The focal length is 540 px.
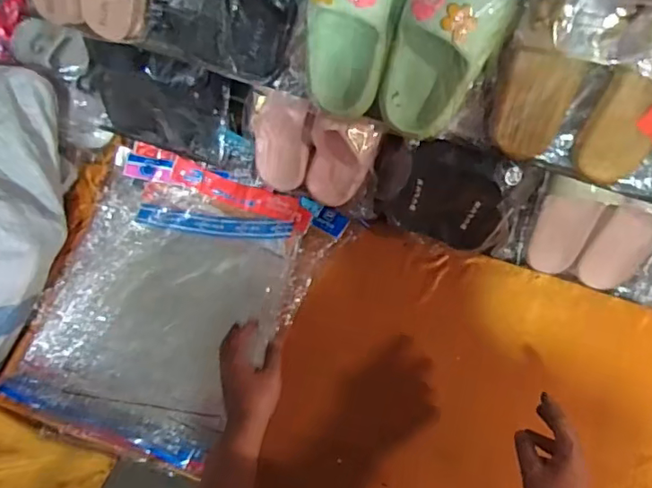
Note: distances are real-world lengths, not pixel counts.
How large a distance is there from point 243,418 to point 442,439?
1.259 feet

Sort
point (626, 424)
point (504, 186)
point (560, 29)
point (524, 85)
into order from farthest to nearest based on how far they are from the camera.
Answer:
point (626, 424), point (504, 186), point (524, 85), point (560, 29)

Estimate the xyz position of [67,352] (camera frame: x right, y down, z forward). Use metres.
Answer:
(-0.415, 0.177, 0.867)

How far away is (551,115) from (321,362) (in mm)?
505

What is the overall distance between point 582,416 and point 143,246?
2.569 ft

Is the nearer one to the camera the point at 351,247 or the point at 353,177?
the point at 353,177

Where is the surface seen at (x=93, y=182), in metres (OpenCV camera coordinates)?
(-0.424, -0.110, 1.009)

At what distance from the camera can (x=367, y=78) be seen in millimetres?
608

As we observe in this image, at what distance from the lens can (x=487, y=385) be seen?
870mm

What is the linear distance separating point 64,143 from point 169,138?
0.960 feet

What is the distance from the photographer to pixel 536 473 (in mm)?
563

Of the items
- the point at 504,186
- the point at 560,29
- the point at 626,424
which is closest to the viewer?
the point at 560,29

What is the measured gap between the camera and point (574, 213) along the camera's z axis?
0.76 m

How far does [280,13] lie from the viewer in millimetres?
632

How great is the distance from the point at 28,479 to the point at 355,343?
0.74 metres

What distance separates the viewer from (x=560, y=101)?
22.56 inches

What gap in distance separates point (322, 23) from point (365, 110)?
0.10m

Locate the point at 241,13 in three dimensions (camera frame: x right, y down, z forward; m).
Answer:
(-0.096, -0.264, 0.646)

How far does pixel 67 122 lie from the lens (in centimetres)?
105.5

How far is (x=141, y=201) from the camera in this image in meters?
0.96

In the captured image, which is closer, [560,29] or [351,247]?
[560,29]

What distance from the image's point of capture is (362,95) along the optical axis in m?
0.62
